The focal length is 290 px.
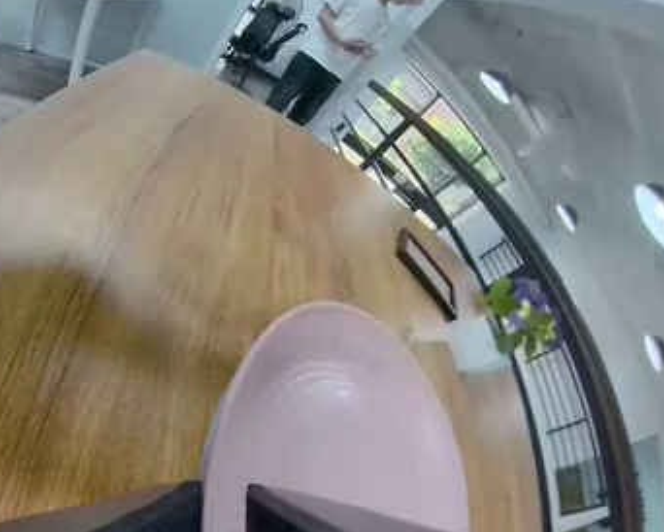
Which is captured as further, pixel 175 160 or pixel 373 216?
pixel 373 216

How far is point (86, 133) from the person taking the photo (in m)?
0.204

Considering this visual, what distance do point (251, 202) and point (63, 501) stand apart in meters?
0.288

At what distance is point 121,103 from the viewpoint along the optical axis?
266 mm

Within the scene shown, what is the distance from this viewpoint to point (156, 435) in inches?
4.22

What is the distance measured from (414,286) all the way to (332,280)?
20.5cm

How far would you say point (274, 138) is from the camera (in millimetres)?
461

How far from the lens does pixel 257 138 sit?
1.366ft

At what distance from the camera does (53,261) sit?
121mm

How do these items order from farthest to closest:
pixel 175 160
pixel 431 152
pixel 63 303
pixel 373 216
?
pixel 431 152 > pixel 373 216 > pixel 175 160 > pixel 63 303

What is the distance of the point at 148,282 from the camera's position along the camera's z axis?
0.159 m

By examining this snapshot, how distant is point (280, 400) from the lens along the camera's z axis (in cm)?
13.4

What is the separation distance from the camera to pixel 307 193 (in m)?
0.403

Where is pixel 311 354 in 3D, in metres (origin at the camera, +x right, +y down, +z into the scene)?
(-0.010, 0.047, 0.156)

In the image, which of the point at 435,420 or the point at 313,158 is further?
the point at 313,158

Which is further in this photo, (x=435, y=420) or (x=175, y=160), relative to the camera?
(x=175, y=160)

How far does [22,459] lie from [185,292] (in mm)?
136

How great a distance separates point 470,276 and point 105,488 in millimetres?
938

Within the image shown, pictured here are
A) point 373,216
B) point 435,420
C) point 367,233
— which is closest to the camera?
point 435,420

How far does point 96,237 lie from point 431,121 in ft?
19.760

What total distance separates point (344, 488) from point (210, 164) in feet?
1.022

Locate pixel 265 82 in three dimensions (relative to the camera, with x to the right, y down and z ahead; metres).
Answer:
(-0.803, -2.770, 4.232)

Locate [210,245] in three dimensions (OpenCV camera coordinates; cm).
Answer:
(-9.2, -1.9, 21.8)
